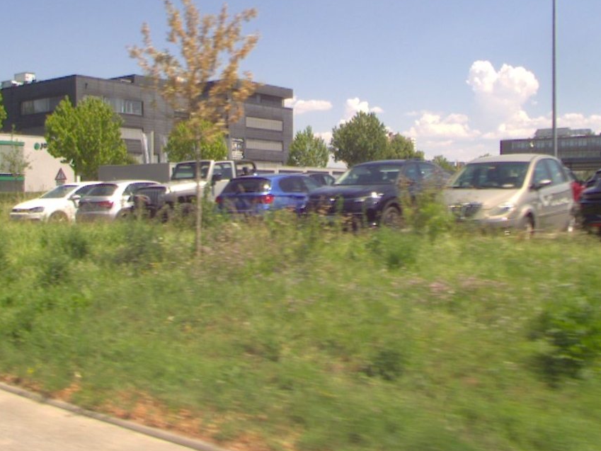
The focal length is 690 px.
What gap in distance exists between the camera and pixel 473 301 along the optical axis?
7.23 m

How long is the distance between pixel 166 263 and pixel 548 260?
508cm

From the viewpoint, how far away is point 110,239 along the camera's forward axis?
13.4 meters

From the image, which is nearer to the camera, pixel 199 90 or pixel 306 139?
pixel 199 90

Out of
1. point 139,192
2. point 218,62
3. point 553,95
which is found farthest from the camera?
point 553,95

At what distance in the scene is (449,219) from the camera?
36.6 feet

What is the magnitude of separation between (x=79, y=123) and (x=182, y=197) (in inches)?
1506

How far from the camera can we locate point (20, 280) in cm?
1004

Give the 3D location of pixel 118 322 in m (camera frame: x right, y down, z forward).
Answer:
(-1.89, 0.97, 7.15)

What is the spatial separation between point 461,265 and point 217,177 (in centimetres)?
997

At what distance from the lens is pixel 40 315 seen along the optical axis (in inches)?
293

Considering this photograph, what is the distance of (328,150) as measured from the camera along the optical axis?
7947 centimetres

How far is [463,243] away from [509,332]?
429cm

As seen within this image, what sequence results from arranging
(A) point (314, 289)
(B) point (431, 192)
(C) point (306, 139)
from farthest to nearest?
(C) point (306, 139) > (B) point (431, 192) > (A) point (314, 289)

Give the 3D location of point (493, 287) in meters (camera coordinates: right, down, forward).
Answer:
(2.04, 0.63, 7.50)

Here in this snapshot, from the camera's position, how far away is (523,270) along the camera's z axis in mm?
8532

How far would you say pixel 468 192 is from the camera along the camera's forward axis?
11902mm

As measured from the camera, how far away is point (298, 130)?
79.0m

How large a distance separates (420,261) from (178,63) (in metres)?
4.34

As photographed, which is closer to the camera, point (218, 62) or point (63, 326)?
point (63, 326)

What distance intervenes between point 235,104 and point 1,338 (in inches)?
181

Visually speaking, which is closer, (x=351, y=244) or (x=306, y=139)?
(x=351, y=244)

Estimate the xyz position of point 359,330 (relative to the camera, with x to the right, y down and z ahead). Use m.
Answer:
(0.51, 0.88, 6.10)
